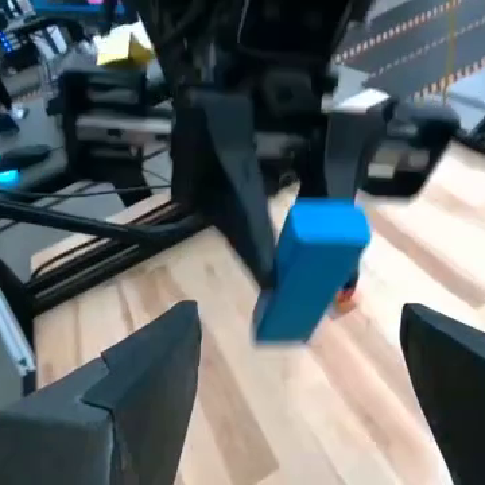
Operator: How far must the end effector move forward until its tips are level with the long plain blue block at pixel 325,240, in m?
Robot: 0.031
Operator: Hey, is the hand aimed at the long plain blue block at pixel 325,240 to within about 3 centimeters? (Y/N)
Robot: Y
